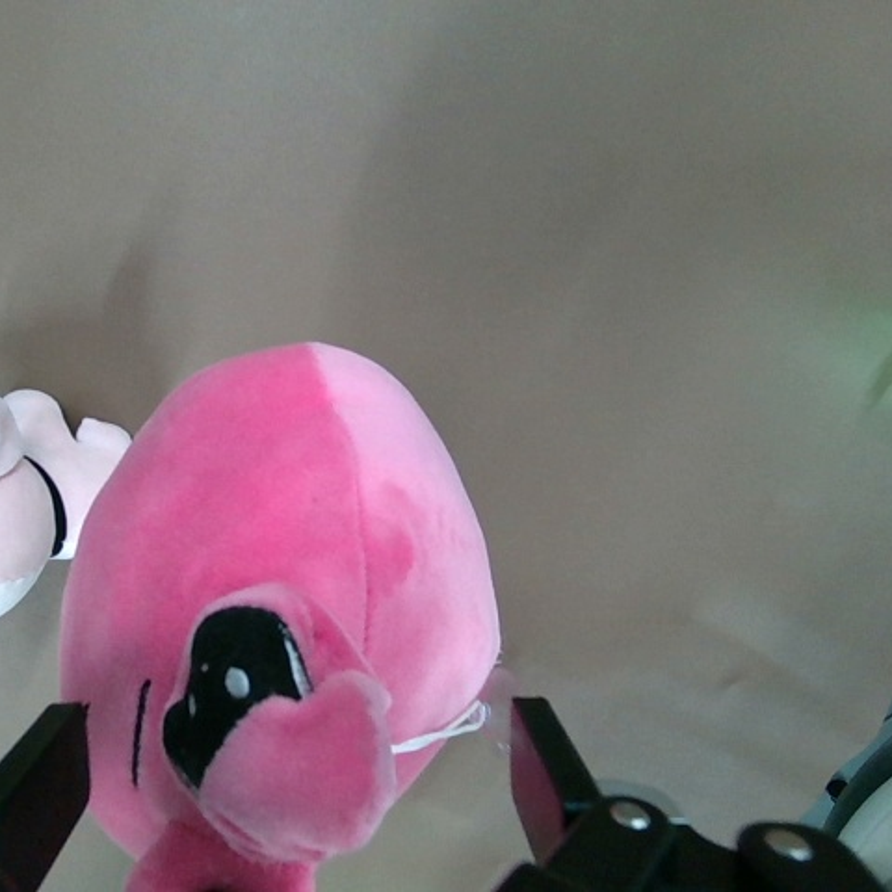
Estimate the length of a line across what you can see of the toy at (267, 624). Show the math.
Real size ≈ 10.8 cm
Edge pixels: (62, 677), (487, 569)
Size in pixels = √((487 - 62)² + (677 - 569)²) = 439 px
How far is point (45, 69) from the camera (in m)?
0.432
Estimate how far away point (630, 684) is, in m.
0.619
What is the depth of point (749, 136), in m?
0.477
